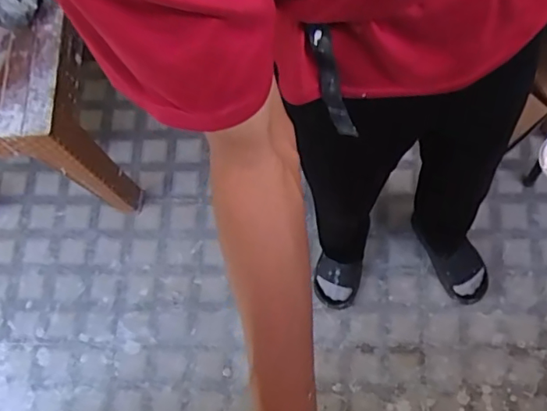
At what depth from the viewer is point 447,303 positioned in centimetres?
135.0

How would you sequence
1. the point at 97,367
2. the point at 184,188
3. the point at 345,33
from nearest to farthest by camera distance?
the point at 345,33, the point at 97,367, the point at 184,188

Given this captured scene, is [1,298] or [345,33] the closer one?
[345,33]

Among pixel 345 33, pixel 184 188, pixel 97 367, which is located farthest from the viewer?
pixel 184 188

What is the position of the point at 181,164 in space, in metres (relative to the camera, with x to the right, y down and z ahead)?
(-0.255, -0.111, 1.594)

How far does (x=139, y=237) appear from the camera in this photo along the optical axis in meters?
1.525

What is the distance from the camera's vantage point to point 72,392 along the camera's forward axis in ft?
4.549

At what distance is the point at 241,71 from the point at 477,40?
0.919 feet

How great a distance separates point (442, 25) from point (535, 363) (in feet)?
3.537

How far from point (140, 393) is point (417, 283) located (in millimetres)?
755

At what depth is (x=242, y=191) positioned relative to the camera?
17.53 inches

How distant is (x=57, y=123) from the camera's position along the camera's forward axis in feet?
3.817

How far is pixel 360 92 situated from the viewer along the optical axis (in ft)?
1.845

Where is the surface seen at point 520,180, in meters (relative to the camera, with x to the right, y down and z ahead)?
(0.666, -0.063, 1.417)

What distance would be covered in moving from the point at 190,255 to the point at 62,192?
413 millimetres

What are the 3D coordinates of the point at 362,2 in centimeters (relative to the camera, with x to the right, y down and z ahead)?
(6.9, -15.0, 41.5)

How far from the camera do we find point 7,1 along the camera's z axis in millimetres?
1133

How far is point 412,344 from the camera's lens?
1.328 metres

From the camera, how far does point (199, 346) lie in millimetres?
1387

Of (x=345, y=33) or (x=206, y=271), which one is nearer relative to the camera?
(x=345, y=33)

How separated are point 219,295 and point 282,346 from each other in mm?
1018

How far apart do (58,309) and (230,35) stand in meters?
1.313
